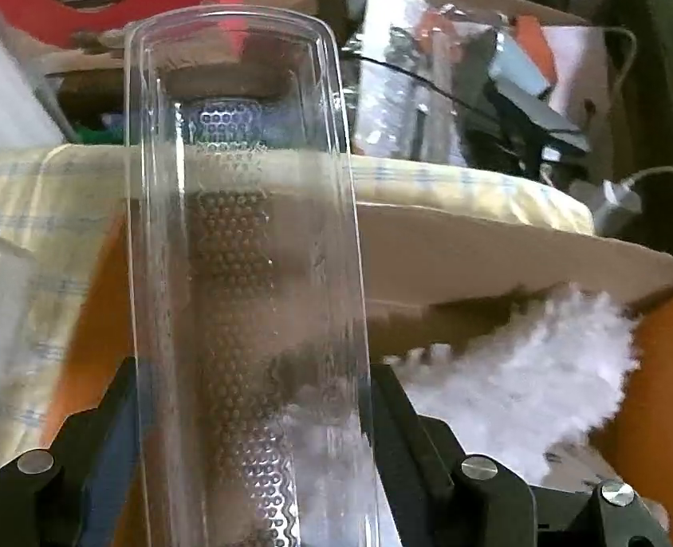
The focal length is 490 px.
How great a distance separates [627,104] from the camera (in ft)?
1.744

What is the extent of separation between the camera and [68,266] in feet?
0.988

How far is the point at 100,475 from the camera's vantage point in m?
0.075

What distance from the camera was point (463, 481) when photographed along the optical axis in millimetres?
81

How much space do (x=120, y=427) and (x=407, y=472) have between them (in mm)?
58

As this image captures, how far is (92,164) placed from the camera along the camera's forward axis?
33.0 centimetres

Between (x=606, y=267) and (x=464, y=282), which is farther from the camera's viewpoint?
(x=464, y=282)

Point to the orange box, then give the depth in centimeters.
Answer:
[660,415], 21.3 centimeters

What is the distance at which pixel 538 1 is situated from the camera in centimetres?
75.2

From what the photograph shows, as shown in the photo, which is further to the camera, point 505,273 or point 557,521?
point 505,273

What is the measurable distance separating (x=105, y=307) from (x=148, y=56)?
11.7cm

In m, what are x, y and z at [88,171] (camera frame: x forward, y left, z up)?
(0.328, 0.183, 0.076)

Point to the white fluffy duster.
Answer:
(525,375)

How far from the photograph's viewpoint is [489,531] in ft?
0.222

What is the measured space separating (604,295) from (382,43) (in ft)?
1.378

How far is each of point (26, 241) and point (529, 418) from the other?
341 millimetres

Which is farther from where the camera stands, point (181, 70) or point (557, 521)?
point (181, 70)

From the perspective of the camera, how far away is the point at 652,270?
208 millimetres

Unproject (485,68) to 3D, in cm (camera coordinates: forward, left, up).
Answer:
(53.5, -18.5, 23.8)
